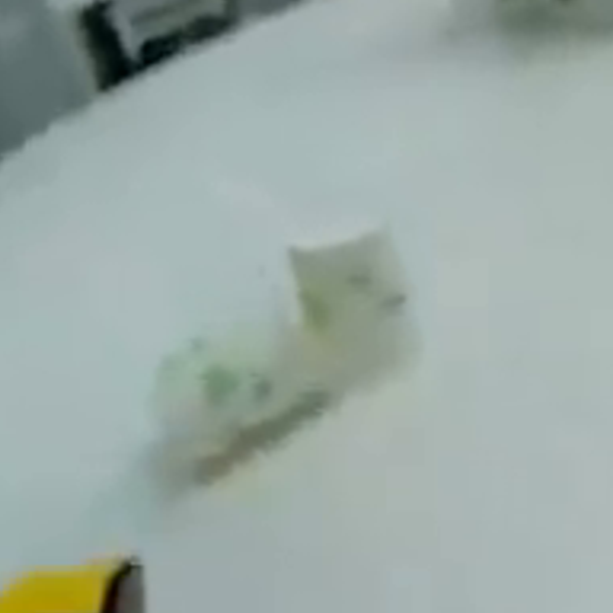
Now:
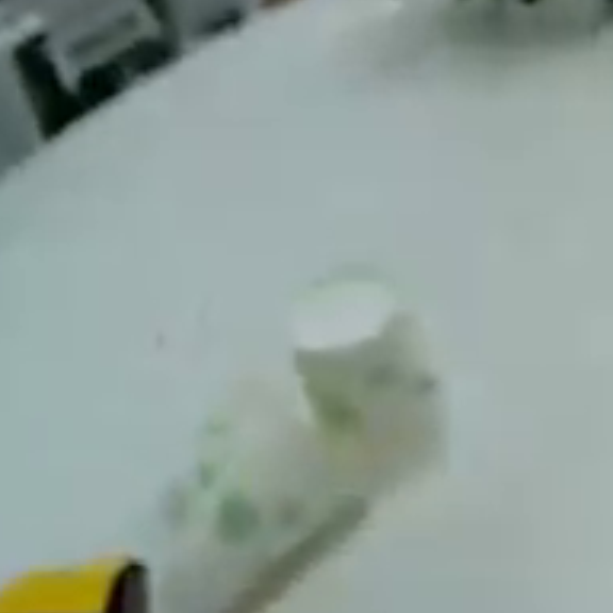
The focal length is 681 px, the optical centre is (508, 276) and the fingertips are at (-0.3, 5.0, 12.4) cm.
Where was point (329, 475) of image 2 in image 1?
[303, 365]
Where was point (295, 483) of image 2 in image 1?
[272, 365]
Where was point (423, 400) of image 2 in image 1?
[394, 313]
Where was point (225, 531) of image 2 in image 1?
[205, 396]
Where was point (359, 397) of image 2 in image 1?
[333, 296]
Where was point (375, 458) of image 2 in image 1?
[343, 355]
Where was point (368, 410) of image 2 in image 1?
[340, 310]
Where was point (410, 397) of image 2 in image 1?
[383, 309]
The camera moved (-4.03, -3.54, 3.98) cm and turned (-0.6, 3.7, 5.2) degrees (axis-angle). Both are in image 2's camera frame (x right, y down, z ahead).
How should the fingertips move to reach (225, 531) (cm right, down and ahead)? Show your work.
Match in image 1: (205, 396)
Lens distortion: too large to triangulate
Estimated depth: about 23.7 cm
Right of the camera: about -11.1 cm
Down from the camera: about 10.0 cm
From the fingertips = (right, down, depth) - fingertips = (-11.1, 10.0, 23.7) - (-0.3, 5.0, 12.4) = (-10.8, 5.0, 11.3) cm
Would the fingertips close on that exact spot? no
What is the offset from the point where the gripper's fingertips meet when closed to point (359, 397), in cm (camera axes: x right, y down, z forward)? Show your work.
Match in image 1: (333, 296)
Lens distortion: small
Corrected for the turn = (333, 296) rotated by (0.6, -3.7, -5.2) degrees = (288, 307)
Shift in y = 307 - 397 = -90 px
Pixels from centre = 307 - 276 = 31 px
Depth = (focal length * move down - pixels from centre * move ahead) / shift = (681 * (-3.54) - 31 * 3.98) / (-90) = (-2410.74 - 123.38) / (-90) = -2534.12 / (-90) = 28.2 cm
Right of the camera: about -6.3 cm
Down from the camera: about 5.1 cm
From the fingertips = (right, down, depth) - fingertips = (-6.3, 5.1, 28.2) - (-0.3, 5.0, 12.4) = (-6.0, 0.1, 15.8) cm
Would the fingertips close on that exact spot? no
